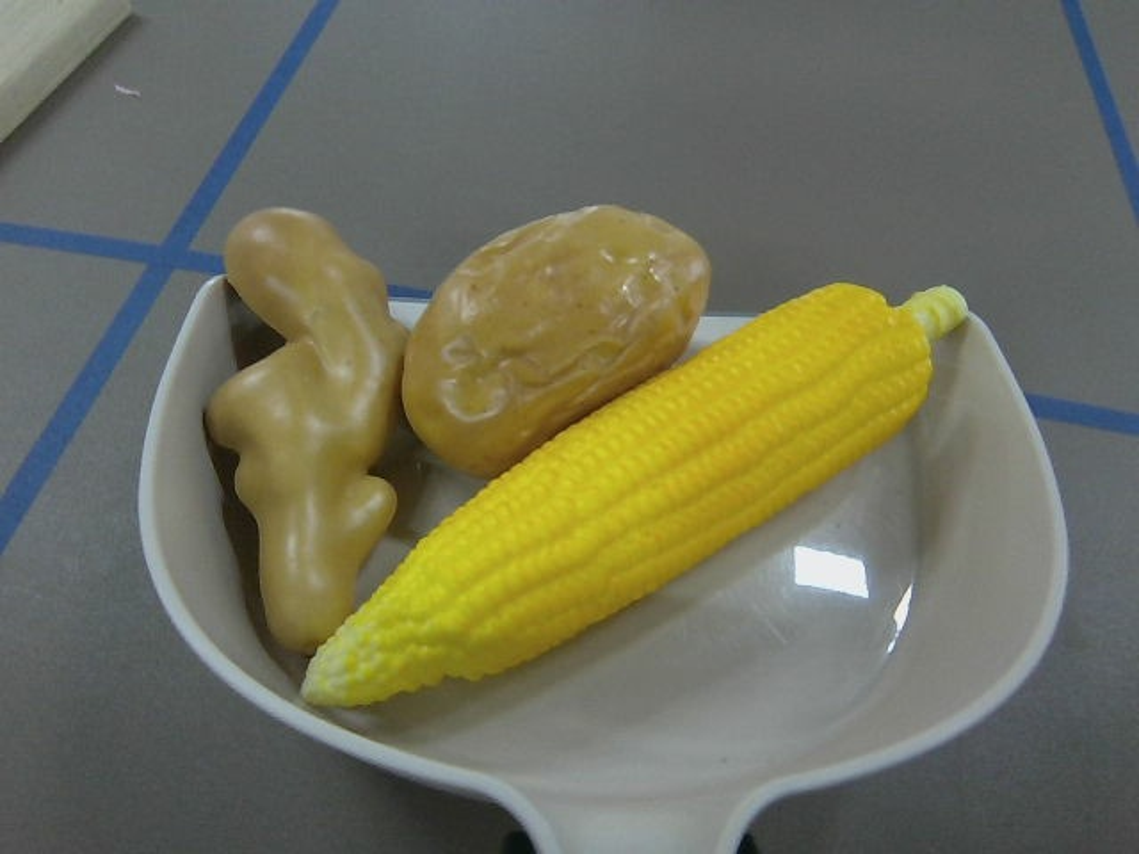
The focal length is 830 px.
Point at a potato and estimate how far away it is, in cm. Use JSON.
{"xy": [579, 303], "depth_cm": 21.2}
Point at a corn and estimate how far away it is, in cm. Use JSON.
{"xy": [698, 454], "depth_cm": 20.0}
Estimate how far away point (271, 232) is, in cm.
23.2
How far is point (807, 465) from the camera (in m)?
0.206
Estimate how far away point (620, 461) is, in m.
0.198
